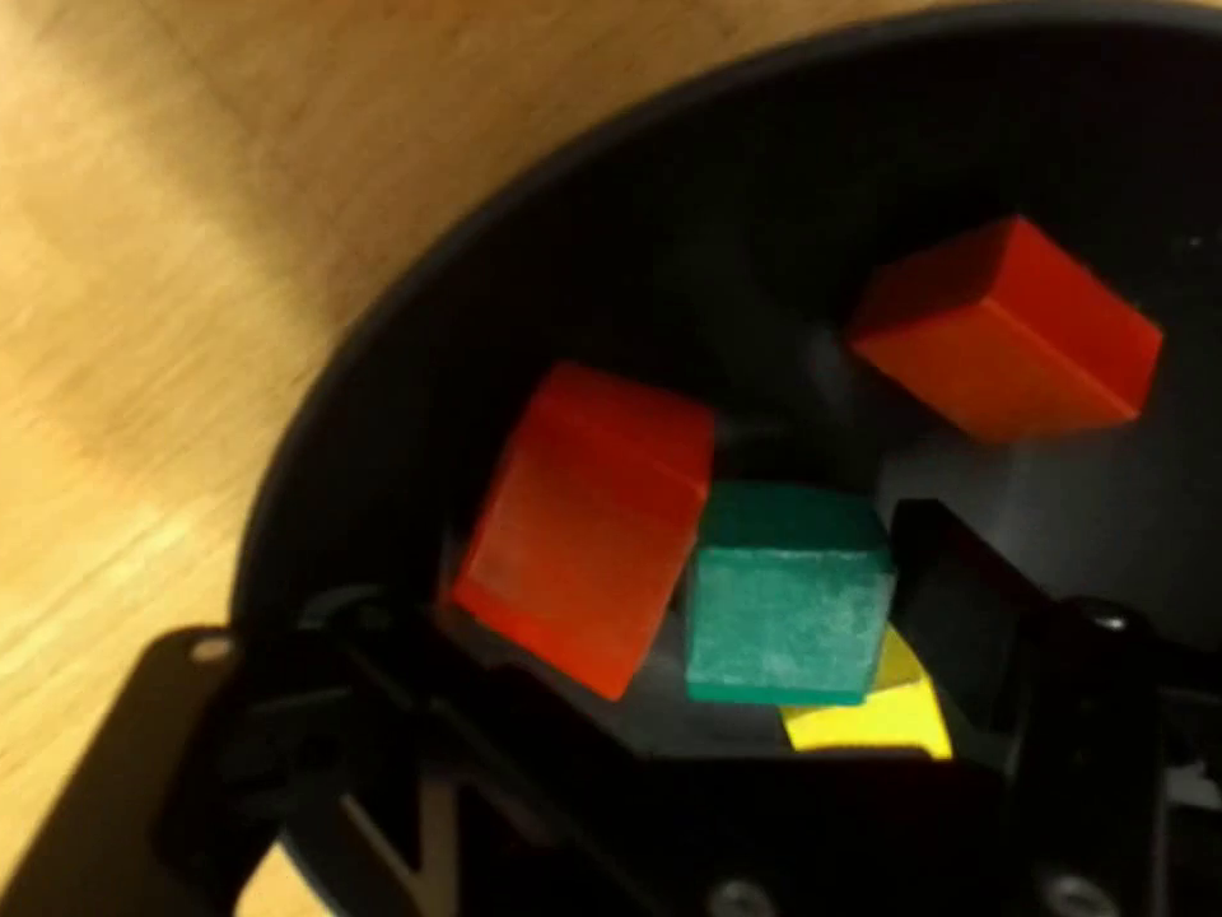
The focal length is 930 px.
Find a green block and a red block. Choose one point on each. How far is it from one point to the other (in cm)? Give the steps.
Green block: at (791, 625), depth: about 15.6 cm
Red block: at (588, 527), depth: about 14.4 cm
Difference across the image: about 3.9 cm
Depth difference = 15.6 - 14.4 = 1.2 cm
Distance = sqrt(difference across the image^2 + depth difference^2) = sqrt(3.9^2 + 1.2^2) = 4.1 cm
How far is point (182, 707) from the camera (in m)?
0.098
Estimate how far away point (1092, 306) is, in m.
0.132
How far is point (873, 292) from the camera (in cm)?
15.0
